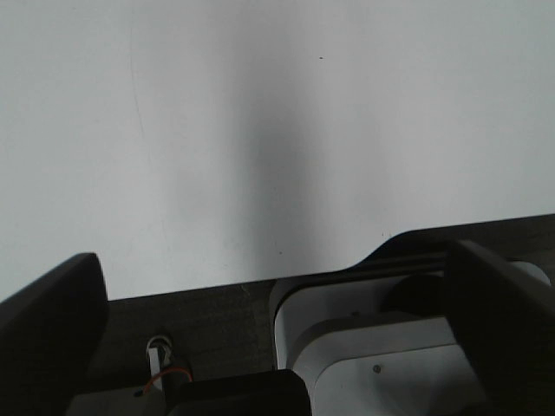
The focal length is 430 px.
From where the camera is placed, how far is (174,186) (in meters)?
0.32

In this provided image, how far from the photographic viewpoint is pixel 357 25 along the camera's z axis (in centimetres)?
32.3

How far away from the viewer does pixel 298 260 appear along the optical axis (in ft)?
1.08

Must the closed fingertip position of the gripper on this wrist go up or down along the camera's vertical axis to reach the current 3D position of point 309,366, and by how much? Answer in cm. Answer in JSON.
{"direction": "down", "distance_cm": 18.7}

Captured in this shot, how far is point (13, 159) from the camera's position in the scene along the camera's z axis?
0.30 m

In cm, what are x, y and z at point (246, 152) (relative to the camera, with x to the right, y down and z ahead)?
(-2.2, -2.7, 32.1)

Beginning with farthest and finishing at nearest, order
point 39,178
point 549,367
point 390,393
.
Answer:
1. point 390,393
2. point 39,178
3. point 549,367

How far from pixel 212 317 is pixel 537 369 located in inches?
43.90

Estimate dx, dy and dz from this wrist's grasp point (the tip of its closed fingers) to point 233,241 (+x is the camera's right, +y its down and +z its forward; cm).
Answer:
(-3.2, 0.8, 20.2)

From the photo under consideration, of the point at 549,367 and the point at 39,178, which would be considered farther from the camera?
the point at 39,178

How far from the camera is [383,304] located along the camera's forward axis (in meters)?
0.81

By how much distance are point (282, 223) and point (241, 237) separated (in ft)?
0.11

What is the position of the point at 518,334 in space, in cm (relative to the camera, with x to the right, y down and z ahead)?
(5.1, 3.1, 9.1)

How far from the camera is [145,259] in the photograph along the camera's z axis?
31.6 cm

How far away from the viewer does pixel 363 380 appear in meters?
0.52

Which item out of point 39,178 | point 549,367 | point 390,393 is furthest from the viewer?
point 390,393

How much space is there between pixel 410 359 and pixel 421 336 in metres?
0.03

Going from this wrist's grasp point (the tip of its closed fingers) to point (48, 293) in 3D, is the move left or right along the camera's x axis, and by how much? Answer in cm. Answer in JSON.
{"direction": "left", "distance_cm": 4.9}

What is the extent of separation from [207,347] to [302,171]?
948 mm

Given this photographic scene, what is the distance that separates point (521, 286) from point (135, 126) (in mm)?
276

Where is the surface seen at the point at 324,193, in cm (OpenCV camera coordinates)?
(3.8, 0.4, 32.8)

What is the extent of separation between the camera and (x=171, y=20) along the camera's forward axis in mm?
309

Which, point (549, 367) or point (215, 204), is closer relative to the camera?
point (549, 367)

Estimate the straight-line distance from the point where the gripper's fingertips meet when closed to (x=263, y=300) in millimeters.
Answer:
1053

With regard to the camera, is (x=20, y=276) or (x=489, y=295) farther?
(x=20, y=276)

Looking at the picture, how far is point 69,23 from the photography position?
0.992ft

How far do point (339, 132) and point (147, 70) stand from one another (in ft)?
0.49
